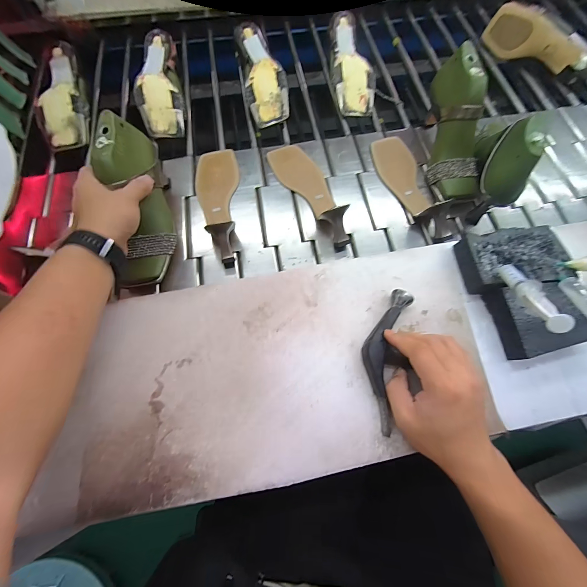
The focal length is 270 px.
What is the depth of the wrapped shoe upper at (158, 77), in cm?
53.6
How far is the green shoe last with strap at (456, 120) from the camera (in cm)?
46.3
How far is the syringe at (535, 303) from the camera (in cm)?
27.8
